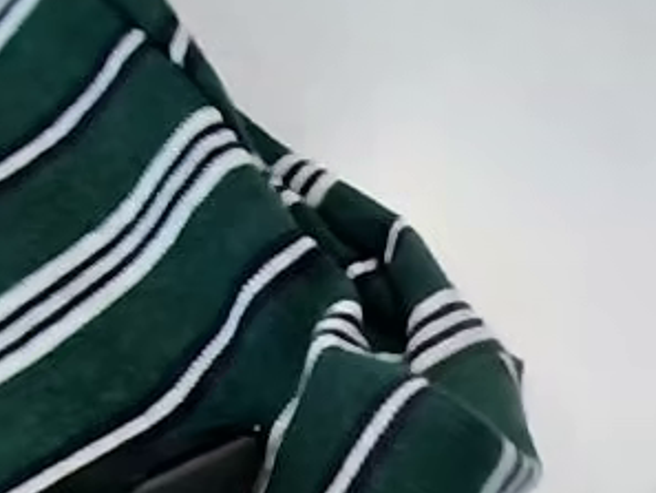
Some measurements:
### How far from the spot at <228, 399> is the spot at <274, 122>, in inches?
2.1 inches

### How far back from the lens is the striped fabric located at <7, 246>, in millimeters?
117 millimeters

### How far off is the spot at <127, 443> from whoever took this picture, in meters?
0.093 meters

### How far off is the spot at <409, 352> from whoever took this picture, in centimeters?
10.4 centimeters

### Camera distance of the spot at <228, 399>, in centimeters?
9.5 centimeters

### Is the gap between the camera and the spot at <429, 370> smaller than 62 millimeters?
no

